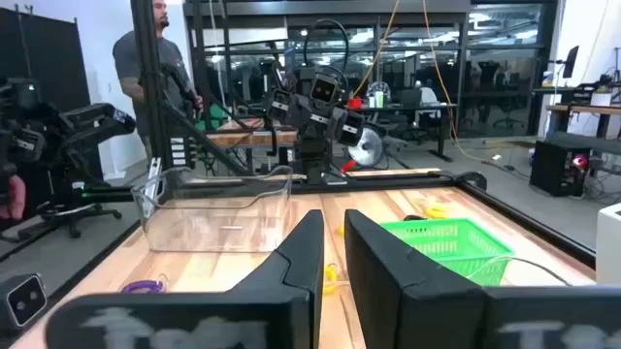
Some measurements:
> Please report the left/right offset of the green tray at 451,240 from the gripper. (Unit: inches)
right by 8.0 in
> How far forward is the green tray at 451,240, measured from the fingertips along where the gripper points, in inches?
approximately 12.5 in
